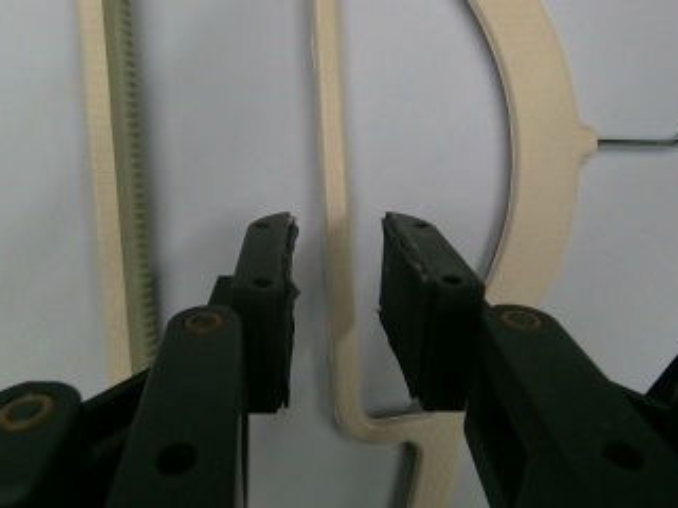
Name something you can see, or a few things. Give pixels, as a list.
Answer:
- hanger (333, 191)

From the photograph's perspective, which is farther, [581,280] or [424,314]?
[581,280]

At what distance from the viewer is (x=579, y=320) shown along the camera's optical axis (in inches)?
5.43

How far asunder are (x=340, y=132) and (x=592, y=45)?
78 mm

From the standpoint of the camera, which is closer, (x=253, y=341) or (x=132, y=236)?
(x=253, y=341)

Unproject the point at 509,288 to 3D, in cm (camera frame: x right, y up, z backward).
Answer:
(4.8, -1.0, -13.4)

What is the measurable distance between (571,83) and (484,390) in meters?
0.100

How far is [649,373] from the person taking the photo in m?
0.142

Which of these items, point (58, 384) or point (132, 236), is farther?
point (132, 236)

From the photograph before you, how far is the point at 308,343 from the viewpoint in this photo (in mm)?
126

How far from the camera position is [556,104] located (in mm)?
133

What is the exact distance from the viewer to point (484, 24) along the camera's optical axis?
0.130m

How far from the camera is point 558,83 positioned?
0.133 m

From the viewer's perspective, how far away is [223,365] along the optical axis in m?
0.062

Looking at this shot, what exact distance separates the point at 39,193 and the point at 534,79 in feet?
0.451

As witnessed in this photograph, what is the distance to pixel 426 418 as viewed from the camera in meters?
0.130

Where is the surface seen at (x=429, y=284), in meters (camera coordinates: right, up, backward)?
(0.015, -0.005, -0.079)

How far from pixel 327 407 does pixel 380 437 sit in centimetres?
1.6
